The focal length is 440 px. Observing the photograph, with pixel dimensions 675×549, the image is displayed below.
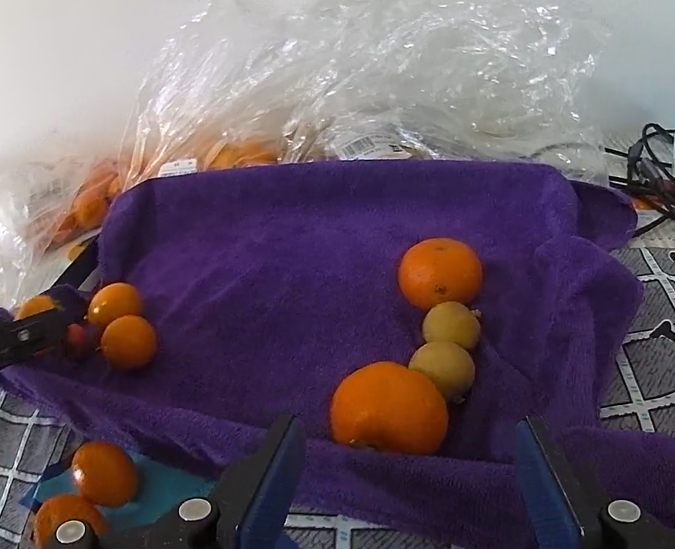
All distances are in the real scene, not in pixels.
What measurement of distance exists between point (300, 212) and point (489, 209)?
0.133 metres

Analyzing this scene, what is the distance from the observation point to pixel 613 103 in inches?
14.51

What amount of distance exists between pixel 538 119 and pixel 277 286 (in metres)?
0.248

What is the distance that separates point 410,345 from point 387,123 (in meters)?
0.185

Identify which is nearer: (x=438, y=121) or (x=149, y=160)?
(x=438, y=121)

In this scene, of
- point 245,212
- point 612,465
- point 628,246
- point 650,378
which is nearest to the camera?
point 612,465

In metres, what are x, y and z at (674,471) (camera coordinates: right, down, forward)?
(0.103, 0.061, 0.098)

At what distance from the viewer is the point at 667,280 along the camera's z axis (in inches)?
7.66

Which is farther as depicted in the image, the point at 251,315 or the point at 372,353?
the point at 251,315

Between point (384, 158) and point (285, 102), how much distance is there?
0.131 meters

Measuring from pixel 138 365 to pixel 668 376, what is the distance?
26.6 cm

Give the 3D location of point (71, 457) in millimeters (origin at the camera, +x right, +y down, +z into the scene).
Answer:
(-153, 95, 200)

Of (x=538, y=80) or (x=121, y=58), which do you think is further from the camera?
(x=121, y=58)

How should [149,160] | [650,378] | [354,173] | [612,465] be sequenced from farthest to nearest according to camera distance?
[149,160] → [354,173] → [650,378] → [612,465]

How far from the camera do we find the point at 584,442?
11.3 centimetres

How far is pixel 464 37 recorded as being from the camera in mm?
298

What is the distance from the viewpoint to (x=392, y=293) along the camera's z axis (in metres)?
0.232

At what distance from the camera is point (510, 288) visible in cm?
21.7

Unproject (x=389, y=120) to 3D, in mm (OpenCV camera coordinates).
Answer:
(36, -116, 317)

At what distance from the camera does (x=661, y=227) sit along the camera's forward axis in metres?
0.238

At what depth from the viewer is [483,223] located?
0.261 meters

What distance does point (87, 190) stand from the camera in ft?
1.331

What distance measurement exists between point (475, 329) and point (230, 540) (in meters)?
0.146
